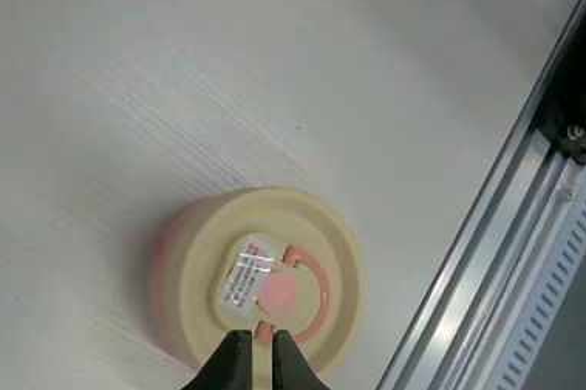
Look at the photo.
Relative to the jaws, the side-to-side position of the pink handle is 2.1 centimetres to the right.
The approach-axis offset between the TCP and the pink handle is 13.8 centimetres.
